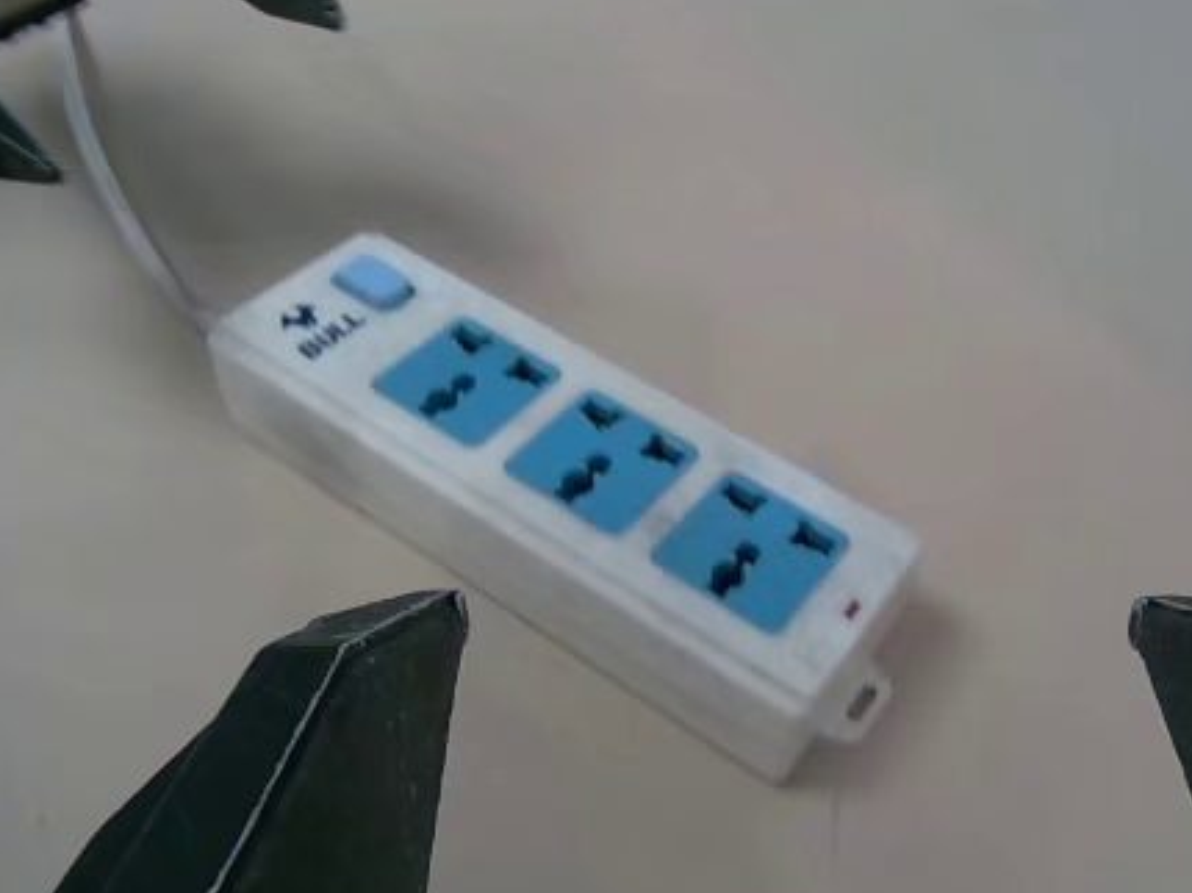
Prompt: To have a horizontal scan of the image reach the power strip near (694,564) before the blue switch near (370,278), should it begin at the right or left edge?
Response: right

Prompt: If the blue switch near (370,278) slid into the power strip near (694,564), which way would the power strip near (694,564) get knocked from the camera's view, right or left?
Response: right

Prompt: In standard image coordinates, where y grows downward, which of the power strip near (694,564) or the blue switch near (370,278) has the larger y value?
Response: the power strip

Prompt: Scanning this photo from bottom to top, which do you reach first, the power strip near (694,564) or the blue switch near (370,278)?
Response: the power strip

